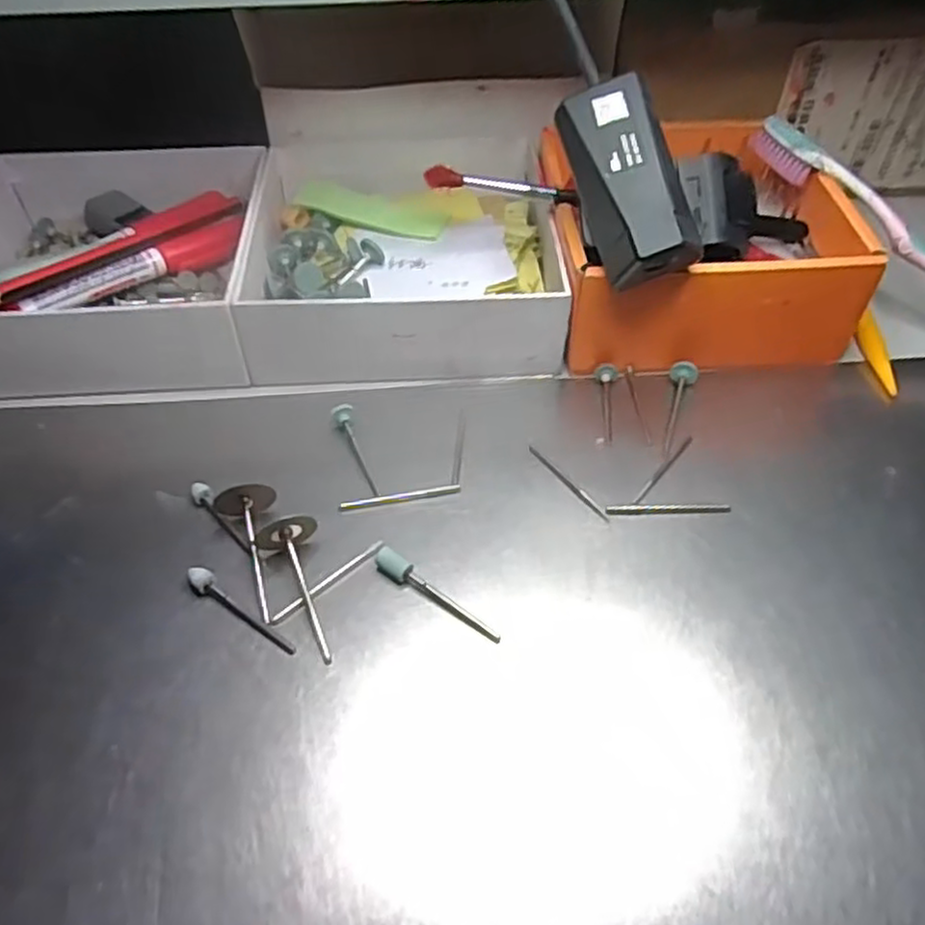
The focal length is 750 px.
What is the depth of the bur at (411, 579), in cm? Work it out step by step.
Endpoints: (376, 553), (496, 643)
Real size ≈ 4.8 cm
Size in the image = √((496 − 376)² + (643 − 553)²) = 150 px
Depth = focal length × real size ÷ size in the image = 750 × 4.8 ÷ 150 = 24.0 cm
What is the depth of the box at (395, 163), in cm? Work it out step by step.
Endpoints: (232, 279), (568, 281)
Real size ≈ 15.0 cm
Size in the image = √((568 − 232)² + (281 − 279)²) = 336 px
Depth = focal length × real size ÷ size in the image = 750 × 15.0 ÷ 336 = 33.5 cm
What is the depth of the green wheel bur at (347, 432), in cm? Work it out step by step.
Endpoints: (343, 404), (372, 496)
Real size ≈ 3.6 cm
Size in the image = √((372 − 343)² + (496 − 404)²) = 96 px
Depth = focal length × real size ÷ size in the image = 750 × 3.6 ÷ 96 = 28.1 cm
